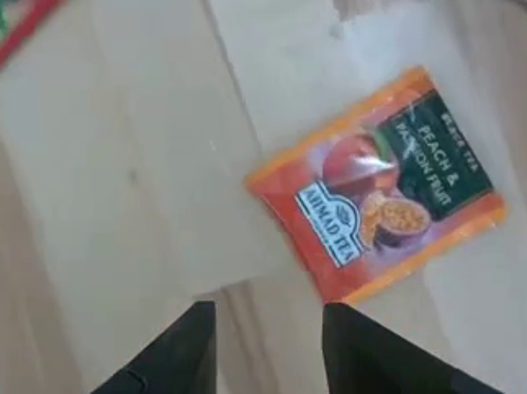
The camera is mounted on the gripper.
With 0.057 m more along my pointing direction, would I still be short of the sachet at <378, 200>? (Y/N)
Y
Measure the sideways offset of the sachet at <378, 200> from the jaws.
0.049 m right
